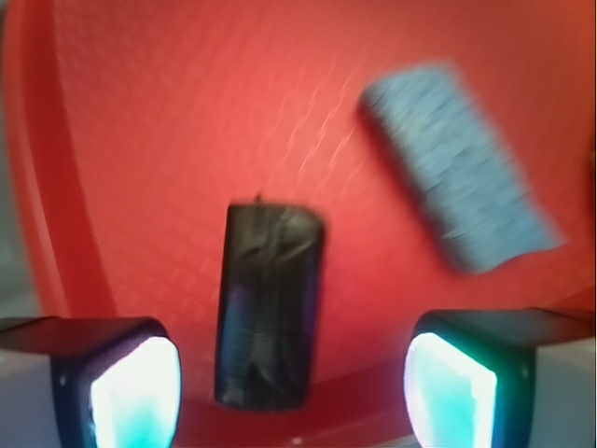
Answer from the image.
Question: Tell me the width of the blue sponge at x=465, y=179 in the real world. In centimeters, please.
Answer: ~3.1cm

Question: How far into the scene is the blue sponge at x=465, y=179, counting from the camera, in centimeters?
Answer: ~9.4cm

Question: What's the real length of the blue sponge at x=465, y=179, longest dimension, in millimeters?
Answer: ~68mm

